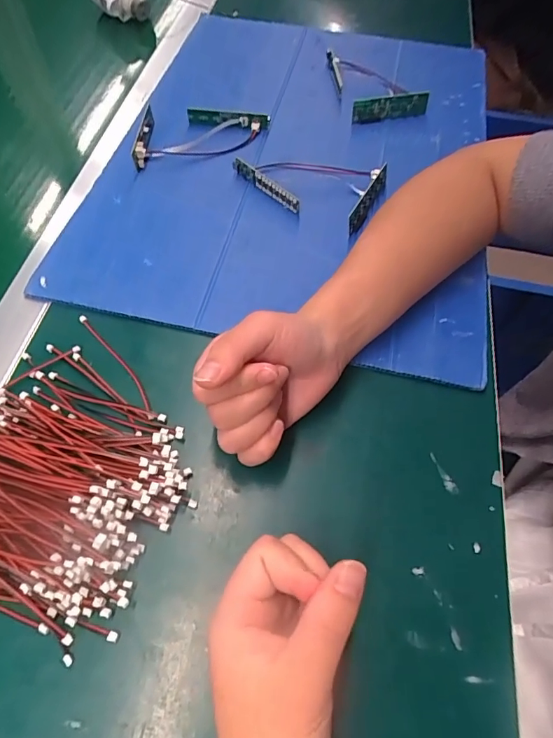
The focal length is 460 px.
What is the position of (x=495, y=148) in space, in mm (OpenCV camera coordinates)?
(170, -171, 354)

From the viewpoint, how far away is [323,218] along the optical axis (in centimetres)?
41.9

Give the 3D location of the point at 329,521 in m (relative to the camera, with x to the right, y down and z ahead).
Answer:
(0.033, 0.096, 0.286)

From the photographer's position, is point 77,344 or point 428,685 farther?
point 77,344

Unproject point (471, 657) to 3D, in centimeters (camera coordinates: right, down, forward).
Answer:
(10.6, 15.7, 24.9)

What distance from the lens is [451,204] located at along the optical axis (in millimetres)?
337

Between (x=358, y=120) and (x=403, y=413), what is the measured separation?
0.33 metres

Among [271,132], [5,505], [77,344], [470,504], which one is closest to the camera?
[5,505]

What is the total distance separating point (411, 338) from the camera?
347 mm

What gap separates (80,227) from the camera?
398 mm

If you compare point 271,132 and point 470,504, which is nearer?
point 470,504

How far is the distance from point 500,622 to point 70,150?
1.27 meters

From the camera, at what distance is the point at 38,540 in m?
0.25

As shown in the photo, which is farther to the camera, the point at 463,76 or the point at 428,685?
the point at 463,76

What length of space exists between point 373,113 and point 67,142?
3.017 feet

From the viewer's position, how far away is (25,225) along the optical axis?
1.24 metres

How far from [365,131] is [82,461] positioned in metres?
0.42

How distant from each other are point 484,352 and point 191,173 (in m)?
0.31

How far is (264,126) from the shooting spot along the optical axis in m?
0.46

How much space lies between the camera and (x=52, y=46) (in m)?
0.97

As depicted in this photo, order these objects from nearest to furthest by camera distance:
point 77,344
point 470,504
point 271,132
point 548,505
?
point 470,504 < point 77,344 < point 548,505 < point 271,132

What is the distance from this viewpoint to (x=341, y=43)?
0.56 m

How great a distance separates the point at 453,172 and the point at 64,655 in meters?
0.41
